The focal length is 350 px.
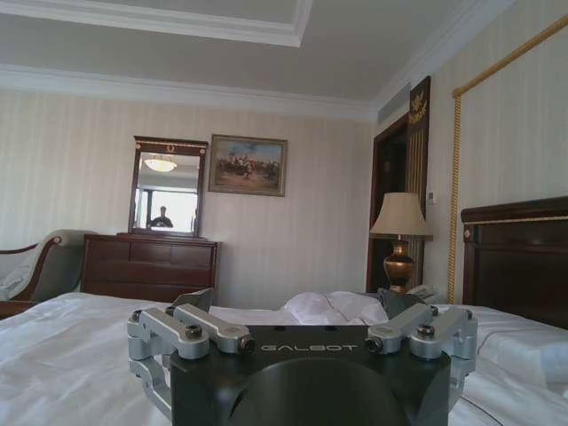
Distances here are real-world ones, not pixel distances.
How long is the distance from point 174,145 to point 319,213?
1659 mm

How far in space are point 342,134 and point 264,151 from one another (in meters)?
0.873

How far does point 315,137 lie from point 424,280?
1.940 m

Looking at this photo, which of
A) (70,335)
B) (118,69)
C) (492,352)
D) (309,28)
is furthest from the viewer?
(118,69)

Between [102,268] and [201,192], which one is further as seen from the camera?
[201,192]

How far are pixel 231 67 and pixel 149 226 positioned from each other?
1745 millimetres

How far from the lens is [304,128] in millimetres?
3749

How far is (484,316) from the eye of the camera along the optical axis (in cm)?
146.1

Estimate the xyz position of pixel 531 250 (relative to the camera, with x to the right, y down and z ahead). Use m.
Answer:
(1.126, 0.157, 1.548)

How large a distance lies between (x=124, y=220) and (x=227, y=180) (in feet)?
3.664

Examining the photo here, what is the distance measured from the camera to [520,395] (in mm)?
630

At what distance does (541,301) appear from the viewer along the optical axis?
148.2 cm

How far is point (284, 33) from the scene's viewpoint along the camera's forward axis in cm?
275.7

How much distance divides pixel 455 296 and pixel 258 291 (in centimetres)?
199.3

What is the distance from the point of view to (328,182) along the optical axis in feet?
12.251

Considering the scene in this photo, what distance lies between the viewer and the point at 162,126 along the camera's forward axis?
3614mm

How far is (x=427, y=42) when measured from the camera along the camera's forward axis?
2613mm

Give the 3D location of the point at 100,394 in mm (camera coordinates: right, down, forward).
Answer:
(-360, 359, 691)

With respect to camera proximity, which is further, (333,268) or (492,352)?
(333,268)

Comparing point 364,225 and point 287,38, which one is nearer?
point 287,38

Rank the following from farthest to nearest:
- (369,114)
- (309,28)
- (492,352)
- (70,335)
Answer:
(369,114), (309,28), (492,352), (70,335)

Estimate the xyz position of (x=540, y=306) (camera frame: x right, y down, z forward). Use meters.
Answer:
(1.122, 0.391, 1.485)

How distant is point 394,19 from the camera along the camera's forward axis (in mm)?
2398
